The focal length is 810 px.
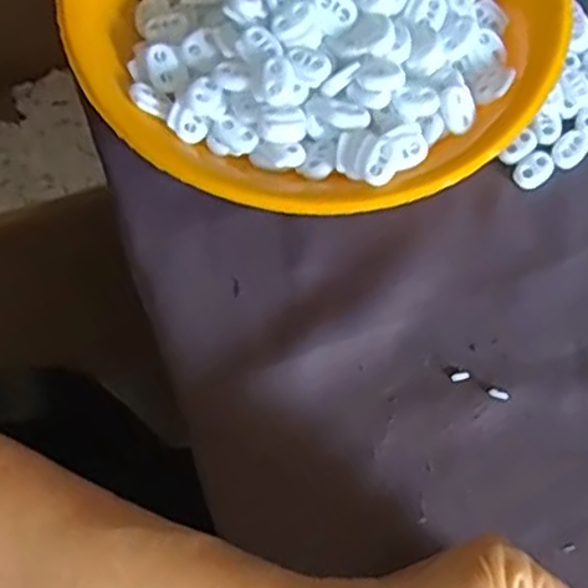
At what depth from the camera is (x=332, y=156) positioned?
1.266ft

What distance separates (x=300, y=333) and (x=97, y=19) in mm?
186

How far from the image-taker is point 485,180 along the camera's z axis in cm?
40.9

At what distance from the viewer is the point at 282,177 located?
386 millimetres

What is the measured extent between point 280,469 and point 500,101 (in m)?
0.20

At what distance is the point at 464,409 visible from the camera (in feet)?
1.20

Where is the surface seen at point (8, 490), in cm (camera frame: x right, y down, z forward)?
(-10.4, 7.2, 29.3)

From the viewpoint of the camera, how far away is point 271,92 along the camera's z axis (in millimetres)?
380

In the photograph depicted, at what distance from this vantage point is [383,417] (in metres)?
0.37

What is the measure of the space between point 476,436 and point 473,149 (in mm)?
134

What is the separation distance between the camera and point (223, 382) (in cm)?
36.5

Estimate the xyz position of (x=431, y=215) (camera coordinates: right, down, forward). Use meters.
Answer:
(0.068, -0.038, 0.399)

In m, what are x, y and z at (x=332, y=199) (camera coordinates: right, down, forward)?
(0.018, -0.042, 0.370)

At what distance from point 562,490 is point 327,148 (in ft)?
0.63

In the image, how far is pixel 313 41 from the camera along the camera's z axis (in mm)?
394

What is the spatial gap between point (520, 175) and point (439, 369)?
0.11 m

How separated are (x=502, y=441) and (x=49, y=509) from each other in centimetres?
19.7

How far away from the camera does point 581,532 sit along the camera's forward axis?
13.54 inches
